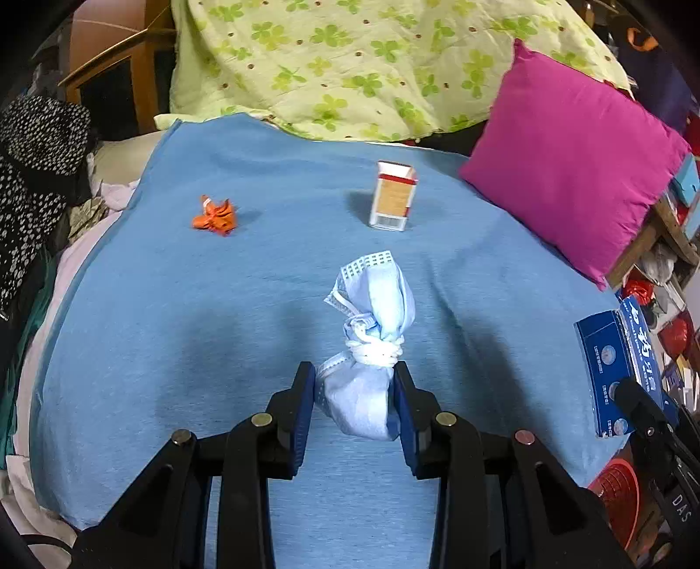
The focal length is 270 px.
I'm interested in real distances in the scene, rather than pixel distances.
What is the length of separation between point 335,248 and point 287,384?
17.4 cm

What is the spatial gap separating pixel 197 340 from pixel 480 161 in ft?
1.847

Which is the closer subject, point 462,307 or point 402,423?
point 402,423

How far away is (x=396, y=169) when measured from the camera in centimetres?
30.7

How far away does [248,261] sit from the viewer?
0.297 meters

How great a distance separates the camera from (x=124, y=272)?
26.9cm

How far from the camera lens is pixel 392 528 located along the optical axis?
0.145 m

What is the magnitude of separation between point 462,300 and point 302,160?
1.309 ft

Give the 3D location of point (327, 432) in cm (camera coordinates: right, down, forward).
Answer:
(-1.7, 10.2, 19.0)

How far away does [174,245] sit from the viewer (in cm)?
30.7

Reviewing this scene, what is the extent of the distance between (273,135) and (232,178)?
18.0 cm

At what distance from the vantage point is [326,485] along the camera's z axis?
0.165 metres

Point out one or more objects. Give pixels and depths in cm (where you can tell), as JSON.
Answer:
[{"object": "orange crumpled wrapper", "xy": [215, 218], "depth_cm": 31.4}, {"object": "blue blanket", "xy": [175, 333], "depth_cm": 22.7}, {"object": "knotted light-blue face mask", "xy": [372, 342], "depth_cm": 11.2}, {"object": "magenta pillow", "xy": [573, 197]}, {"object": "green floral quilt", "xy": [350, 66]}]

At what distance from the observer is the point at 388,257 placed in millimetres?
123

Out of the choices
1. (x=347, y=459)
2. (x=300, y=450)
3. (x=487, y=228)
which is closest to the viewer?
(x=300, y=450)

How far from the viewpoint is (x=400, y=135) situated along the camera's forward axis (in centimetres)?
71.2

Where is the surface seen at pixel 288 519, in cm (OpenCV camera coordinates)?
(-4.4, 16.0, 14.5)

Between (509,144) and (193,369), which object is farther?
(509,144)
